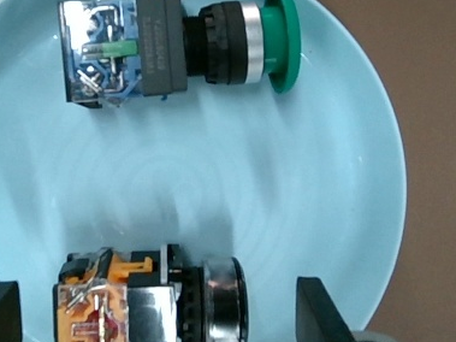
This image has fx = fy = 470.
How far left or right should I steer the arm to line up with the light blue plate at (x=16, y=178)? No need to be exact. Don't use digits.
six centimetres left
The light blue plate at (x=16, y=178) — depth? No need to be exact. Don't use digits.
eighteen centimetres
